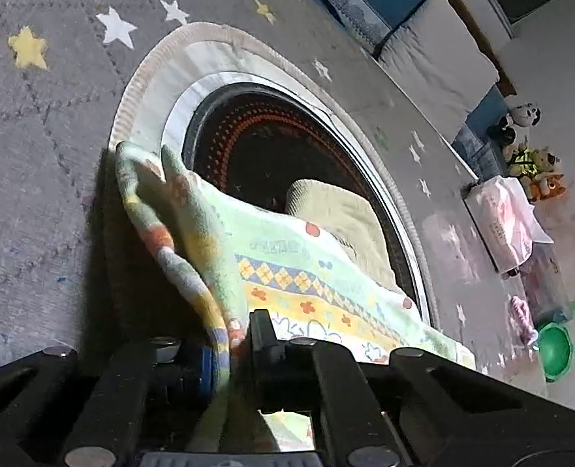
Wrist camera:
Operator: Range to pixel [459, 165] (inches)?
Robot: 28.9 in
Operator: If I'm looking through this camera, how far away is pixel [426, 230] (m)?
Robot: 0.466 m
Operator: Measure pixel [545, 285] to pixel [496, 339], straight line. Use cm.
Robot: 165.4 cm
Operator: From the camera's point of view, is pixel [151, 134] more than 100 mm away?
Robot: Yes
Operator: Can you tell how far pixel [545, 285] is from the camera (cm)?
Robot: 192.2 cm
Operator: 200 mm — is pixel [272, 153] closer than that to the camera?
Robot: No
